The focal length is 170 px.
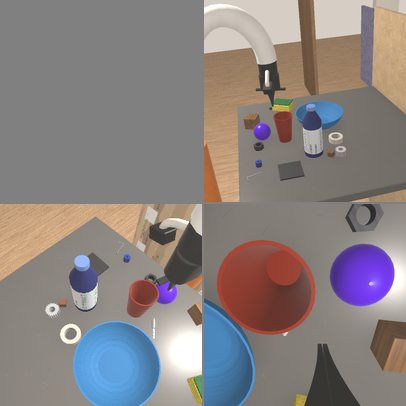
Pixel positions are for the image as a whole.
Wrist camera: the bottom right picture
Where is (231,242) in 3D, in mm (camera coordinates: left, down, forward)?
(89, -76, 209)

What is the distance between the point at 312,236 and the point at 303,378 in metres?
0.219

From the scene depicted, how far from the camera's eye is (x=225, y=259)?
116mm

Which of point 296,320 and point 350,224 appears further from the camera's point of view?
point 350,224

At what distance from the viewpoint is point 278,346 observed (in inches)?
10.37

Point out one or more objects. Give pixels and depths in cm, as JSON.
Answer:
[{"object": "ball", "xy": [361, 274], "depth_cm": 15.6}, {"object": "cube", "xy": [400, 347], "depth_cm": 20.3}, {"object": "bowl", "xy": [207, 354], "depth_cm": 26.6}, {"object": "nut", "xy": [372, 221], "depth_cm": 18.4}, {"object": "cup", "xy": [266, 287], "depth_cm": 19.8}]

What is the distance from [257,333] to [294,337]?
0.187 ft

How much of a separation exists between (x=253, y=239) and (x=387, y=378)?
0.292 m

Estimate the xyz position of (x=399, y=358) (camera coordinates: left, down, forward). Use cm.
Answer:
(-11.6, 6.5, 20.9)

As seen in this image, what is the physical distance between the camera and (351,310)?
0.240m

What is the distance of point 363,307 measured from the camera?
9.38 inches

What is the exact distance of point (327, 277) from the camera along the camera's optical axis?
22.3cm

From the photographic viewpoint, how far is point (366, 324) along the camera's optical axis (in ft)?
0.812

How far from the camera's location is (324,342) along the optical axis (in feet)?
0.853

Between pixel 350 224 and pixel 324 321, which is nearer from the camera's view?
pixel 350 224

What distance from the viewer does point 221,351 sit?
264 mm

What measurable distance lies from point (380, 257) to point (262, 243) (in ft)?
0.356

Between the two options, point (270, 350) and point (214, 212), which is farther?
point (270, 350)
